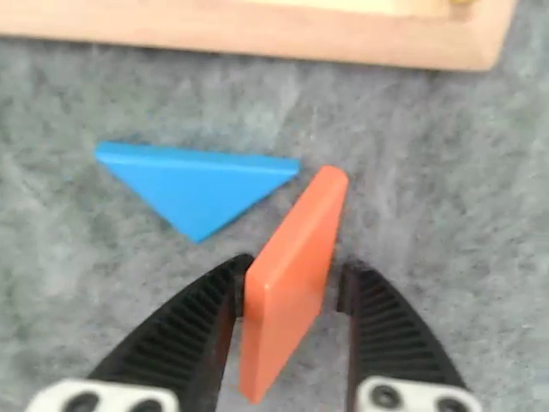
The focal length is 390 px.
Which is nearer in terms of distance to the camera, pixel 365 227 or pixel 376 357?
pixel 376 357

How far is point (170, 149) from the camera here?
0.102 meters

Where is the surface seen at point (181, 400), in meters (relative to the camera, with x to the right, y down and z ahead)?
(-0.017, 0.038, 0.075)

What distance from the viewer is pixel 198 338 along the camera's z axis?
0.091 m

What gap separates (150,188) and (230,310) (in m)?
0.040

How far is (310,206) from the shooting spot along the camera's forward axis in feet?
0.353

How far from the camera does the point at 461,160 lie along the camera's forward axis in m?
0.120

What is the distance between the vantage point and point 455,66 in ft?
0.324

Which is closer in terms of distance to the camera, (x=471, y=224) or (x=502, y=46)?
(x=502, y=46)

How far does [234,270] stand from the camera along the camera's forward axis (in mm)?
116

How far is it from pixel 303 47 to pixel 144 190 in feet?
0.173

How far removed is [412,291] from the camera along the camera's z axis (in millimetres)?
140

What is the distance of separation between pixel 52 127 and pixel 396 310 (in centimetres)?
9.7

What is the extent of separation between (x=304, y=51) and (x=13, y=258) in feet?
0.318

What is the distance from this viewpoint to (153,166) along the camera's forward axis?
9.8 cm

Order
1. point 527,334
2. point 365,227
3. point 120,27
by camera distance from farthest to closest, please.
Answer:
point 527,334
point 365,227
point 120,27

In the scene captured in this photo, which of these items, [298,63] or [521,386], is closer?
[298,63]

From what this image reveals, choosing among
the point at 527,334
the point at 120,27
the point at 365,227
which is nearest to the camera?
the point at 120,27

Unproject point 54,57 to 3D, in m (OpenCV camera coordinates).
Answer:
(-0.049, -0.033, 0.088)

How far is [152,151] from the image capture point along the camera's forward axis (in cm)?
10.0

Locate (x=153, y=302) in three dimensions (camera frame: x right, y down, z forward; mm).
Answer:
(-37, 32, 123)

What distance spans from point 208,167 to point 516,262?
0.383 ft
